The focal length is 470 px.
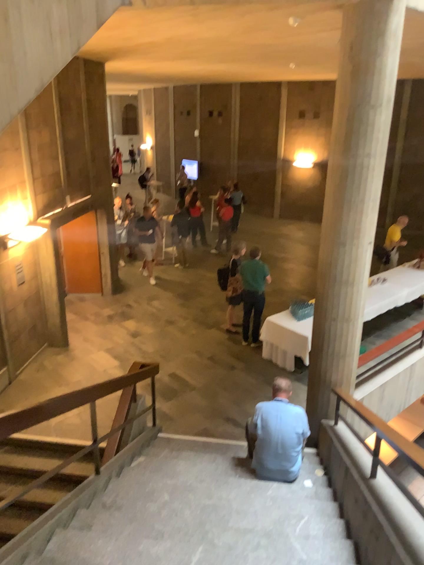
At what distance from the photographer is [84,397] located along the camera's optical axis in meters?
3.33

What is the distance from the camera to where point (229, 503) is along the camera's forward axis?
386cm

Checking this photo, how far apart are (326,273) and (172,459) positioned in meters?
2.50

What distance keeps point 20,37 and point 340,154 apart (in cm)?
290

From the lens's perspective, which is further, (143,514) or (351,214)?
(351,214)

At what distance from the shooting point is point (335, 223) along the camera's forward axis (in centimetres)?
469

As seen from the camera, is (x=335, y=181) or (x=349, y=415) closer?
(x=349, y=415)

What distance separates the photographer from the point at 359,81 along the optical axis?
4277 mm

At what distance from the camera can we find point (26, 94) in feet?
9.59

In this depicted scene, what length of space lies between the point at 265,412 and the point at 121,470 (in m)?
1.46

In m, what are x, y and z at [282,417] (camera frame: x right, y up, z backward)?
(0.67, -1.31, -4.37)

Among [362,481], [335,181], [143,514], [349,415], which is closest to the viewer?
[362,481]

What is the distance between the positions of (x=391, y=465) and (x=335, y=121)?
3.10 m

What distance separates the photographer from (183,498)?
12.7ft

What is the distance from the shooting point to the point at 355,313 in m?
4.89

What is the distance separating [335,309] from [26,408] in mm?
3247

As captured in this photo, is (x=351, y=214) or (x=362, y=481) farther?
(x=351, y=214)

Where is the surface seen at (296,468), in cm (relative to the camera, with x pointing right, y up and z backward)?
(80, -182, -444)

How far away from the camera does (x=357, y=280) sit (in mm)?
4812

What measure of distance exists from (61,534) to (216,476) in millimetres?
1761

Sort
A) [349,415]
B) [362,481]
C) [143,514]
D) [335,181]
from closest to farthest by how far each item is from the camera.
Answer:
[362,481] → [143,514] → [349,415] → [335,181]

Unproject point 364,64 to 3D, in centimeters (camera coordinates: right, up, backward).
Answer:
(138, 191, -422)

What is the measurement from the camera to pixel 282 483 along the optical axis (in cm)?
439
